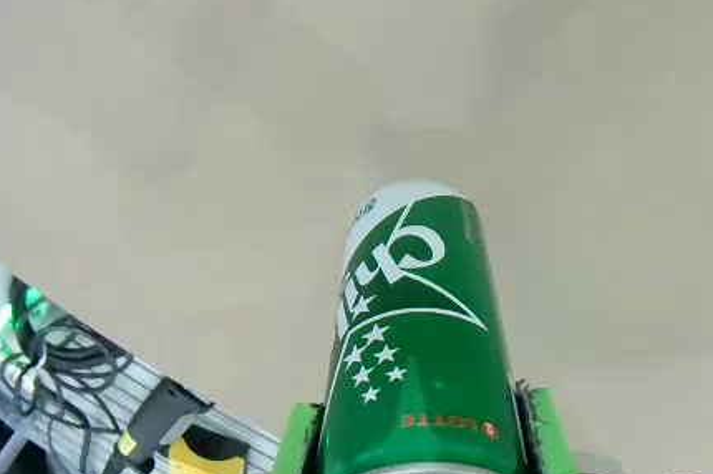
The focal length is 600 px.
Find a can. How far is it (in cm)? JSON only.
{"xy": [423, 468], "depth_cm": 10.6}
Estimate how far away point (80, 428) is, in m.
0.615
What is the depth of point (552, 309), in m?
0.304
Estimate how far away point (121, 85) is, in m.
0.258
